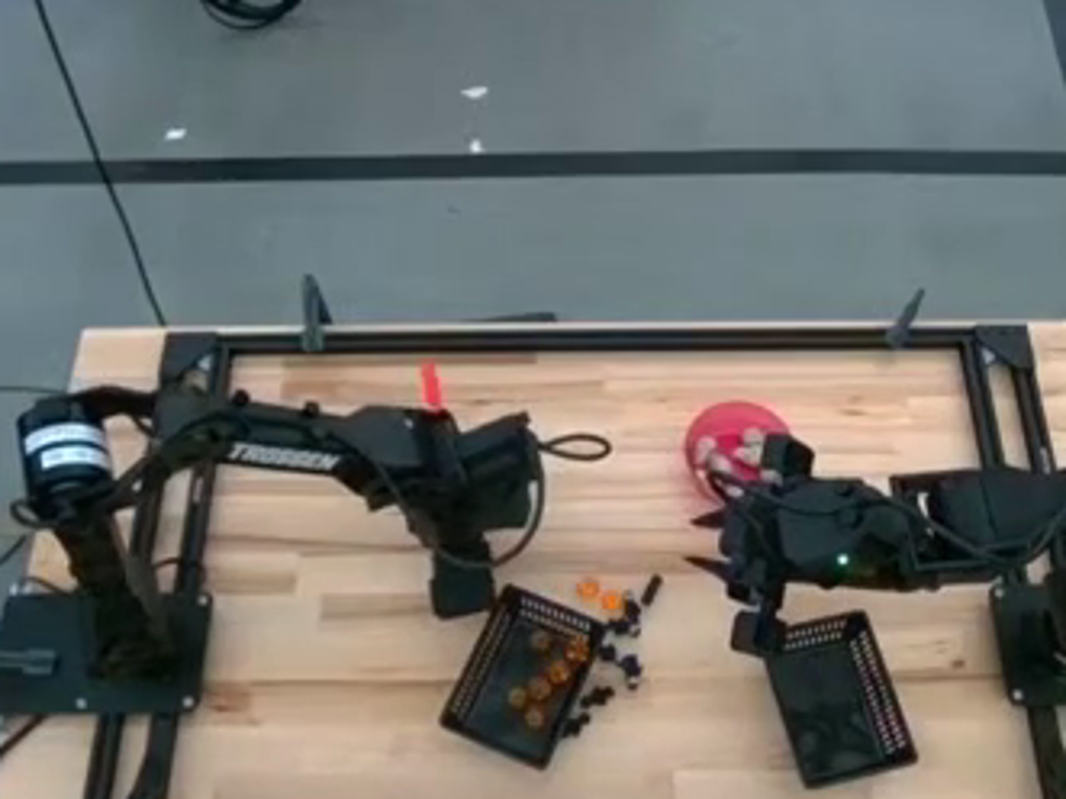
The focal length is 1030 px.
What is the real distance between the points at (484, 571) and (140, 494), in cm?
35.2
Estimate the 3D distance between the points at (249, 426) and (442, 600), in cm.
29.5
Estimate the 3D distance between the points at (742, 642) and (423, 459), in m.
0.297
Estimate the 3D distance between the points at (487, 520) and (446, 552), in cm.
6.5
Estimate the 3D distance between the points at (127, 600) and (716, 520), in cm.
51.0
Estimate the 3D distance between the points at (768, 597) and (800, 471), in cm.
10.7
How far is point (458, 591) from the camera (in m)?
0.975
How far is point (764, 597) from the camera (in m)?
0.834
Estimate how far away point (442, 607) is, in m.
0.971
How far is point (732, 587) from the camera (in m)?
0.834
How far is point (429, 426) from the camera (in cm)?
89.9
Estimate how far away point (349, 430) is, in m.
0.815
